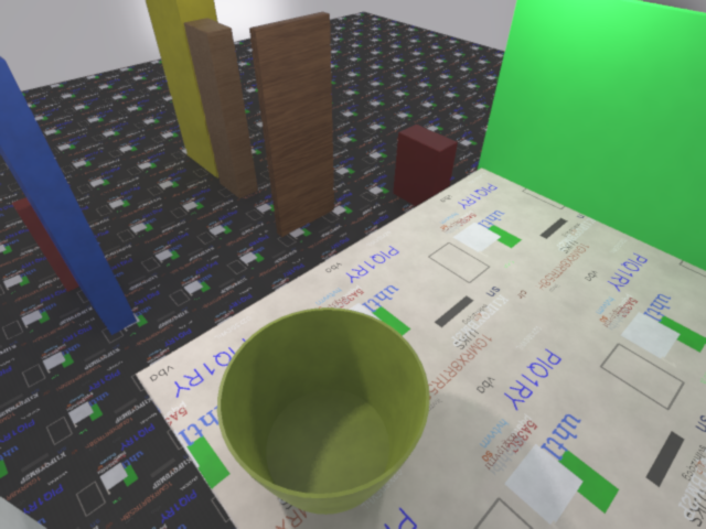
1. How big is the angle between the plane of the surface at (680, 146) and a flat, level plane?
90 deg
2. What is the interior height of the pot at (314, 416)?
15.8 cm
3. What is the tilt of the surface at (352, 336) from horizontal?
78 deg
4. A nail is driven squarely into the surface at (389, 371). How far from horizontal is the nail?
12 deg
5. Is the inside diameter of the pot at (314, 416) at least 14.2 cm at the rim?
yes
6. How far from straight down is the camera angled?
47 deg
